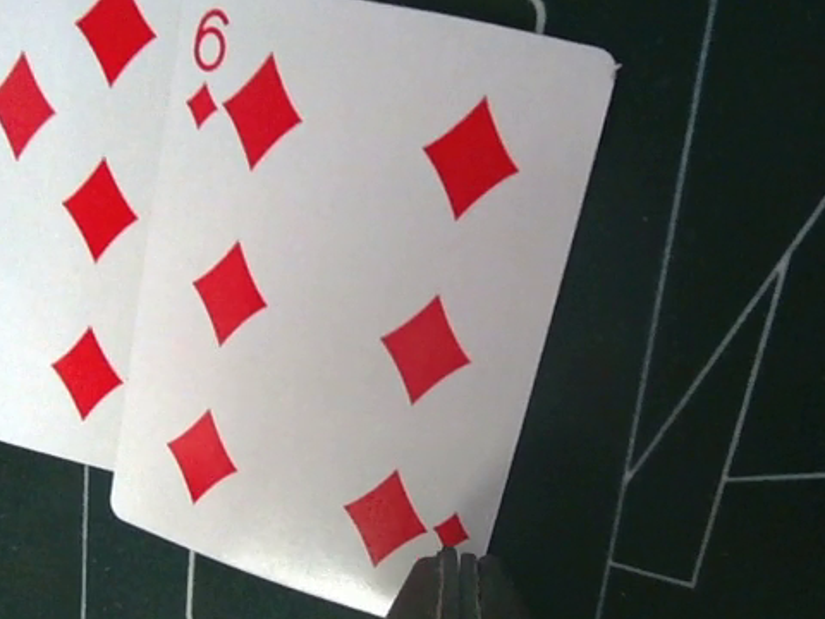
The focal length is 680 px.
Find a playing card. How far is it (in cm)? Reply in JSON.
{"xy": [375, 165], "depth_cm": 9.1}
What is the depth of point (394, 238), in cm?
9.2
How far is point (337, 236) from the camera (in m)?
0.094
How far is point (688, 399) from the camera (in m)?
0.088
